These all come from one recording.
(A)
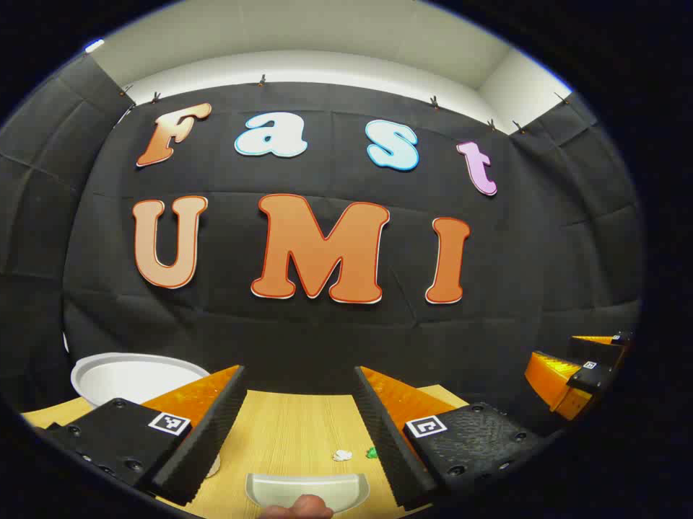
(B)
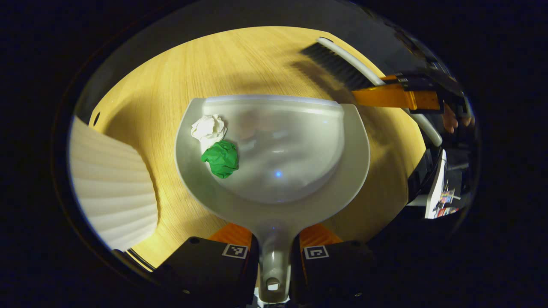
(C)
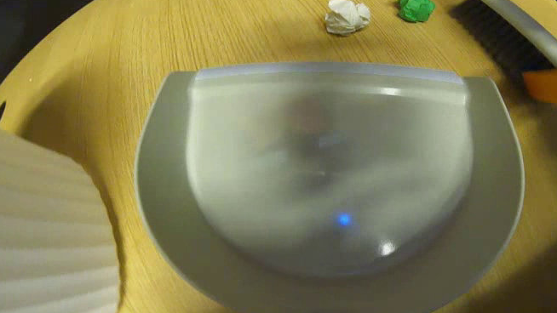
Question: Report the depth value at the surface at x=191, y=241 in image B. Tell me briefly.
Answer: Around 6.1 centimeters.

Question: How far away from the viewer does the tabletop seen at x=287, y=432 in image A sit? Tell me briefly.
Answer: The depth is 34.1 centimeters.

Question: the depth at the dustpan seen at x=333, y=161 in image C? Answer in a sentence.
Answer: The camera is 13.9 centimeters from the dustpan seen at x=333, y=161 in image C.

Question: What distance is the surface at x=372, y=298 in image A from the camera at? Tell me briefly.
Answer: I'd estimate 55.2 centimeters.

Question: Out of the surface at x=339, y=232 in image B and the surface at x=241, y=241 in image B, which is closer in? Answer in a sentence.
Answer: The closer one is the surface at x=241, y=241 in image B.

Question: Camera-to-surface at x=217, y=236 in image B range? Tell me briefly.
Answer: About 8.0 centimeters from the camera.

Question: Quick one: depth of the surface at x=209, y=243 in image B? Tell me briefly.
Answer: Roughly 6.4 centimeters.

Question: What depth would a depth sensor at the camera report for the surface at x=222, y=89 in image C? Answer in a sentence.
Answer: The surface at x=222, y=89 in image C sits about 15.3 centimeters away.

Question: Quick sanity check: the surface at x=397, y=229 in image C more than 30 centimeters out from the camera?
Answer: Nope

